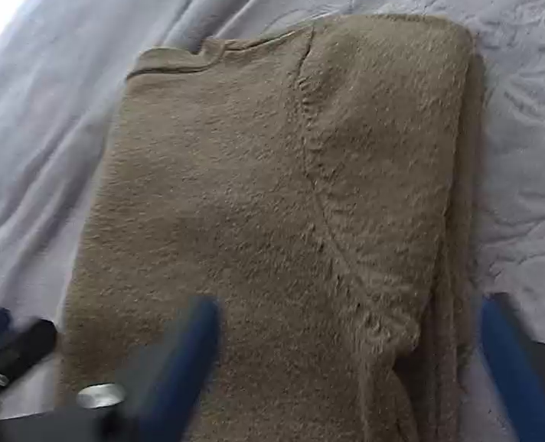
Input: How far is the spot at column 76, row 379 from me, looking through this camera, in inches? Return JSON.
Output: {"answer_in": 8.9}
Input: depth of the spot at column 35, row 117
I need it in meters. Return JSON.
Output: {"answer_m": 0.463}
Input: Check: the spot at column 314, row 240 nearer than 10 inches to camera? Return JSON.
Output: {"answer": true}
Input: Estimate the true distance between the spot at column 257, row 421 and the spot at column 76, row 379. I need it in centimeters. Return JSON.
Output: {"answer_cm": 11.0}
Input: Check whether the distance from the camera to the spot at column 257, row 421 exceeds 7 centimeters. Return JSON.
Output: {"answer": true}
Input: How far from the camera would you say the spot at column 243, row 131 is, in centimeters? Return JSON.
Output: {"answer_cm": 24.4}
